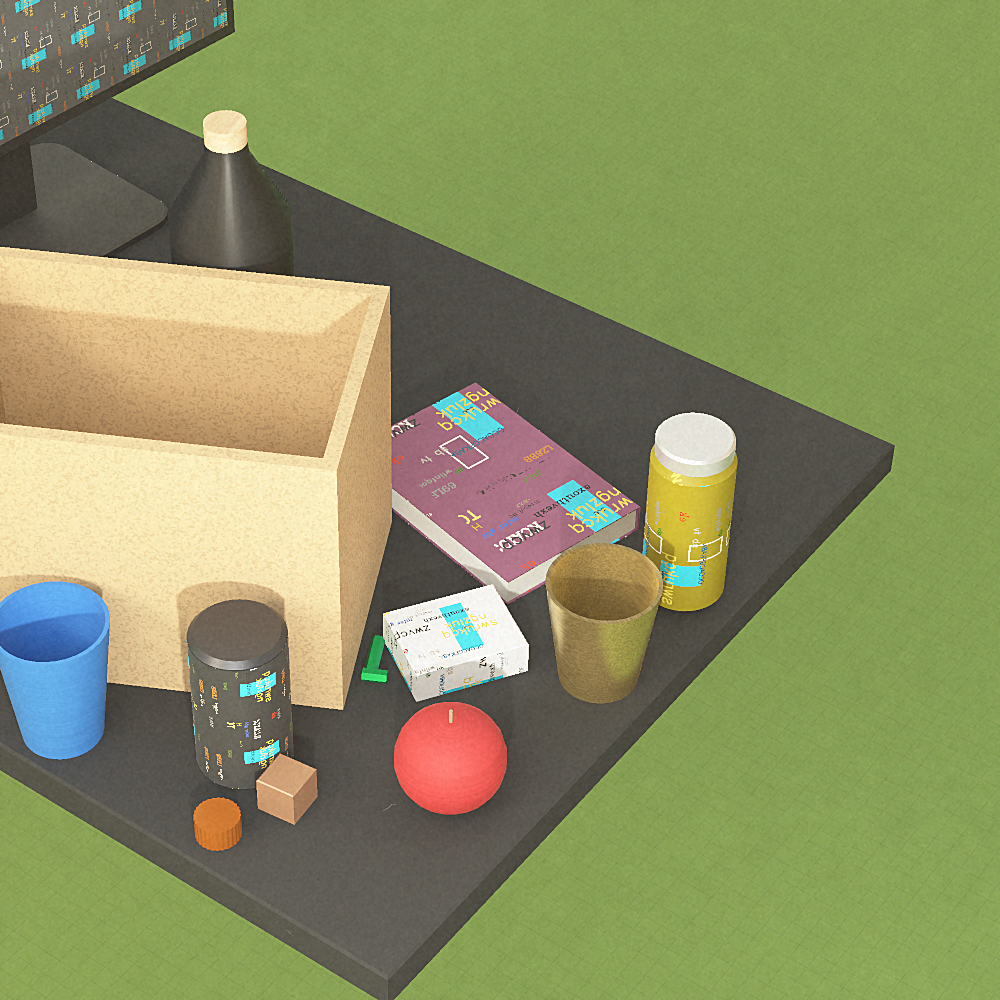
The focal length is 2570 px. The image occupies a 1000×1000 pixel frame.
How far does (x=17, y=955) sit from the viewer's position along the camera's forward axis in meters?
2.55

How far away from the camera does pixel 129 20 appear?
2184 mm

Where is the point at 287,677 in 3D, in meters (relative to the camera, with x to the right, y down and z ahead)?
(-0.140, 0.117, 1.693)

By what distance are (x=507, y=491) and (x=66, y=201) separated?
0.54 meters

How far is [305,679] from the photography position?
5.828ft

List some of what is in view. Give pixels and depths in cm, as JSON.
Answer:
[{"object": "cup", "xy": [602, 595], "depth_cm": 181.4}, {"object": "hex key", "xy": [374, 662], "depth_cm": 181.5}]

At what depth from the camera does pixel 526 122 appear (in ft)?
12.11

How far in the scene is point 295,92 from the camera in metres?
3.74

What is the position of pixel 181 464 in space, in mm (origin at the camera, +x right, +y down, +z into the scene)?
(-206, -23, 1661)

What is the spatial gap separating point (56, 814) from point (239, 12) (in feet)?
5.31

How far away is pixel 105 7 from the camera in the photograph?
2.15m

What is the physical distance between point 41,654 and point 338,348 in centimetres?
29.9

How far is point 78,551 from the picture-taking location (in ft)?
5.66

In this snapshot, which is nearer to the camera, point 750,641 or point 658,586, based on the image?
point 658,586

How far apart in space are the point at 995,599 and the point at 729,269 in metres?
0.69

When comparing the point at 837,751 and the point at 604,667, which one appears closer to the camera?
the point at 604,667

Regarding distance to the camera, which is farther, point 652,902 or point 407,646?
point 652,902

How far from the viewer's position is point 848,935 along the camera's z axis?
8.490ft
